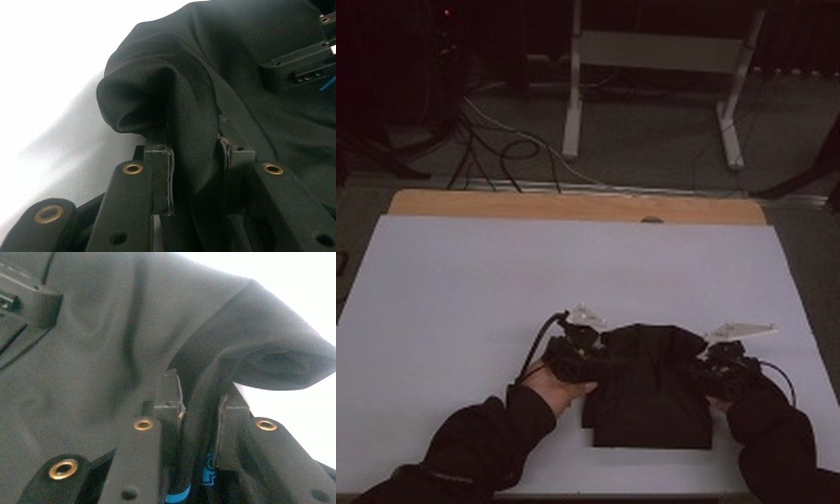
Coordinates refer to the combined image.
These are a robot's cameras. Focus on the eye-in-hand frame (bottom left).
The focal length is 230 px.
### Is the cloth at pixel (94, 367) more in the foreground than the spot at (263, 357)? (yes/no)
No

### does the spot at (185, 305) sit closer to the lens than the spot at (294, 364) does
(yes/no)
No

### how far away is the spot at (210, 484) from the camera in this shot
3.1 inches

### How far is the spot at (263, 357) from the spot at (84, 304)?
4.9 inches

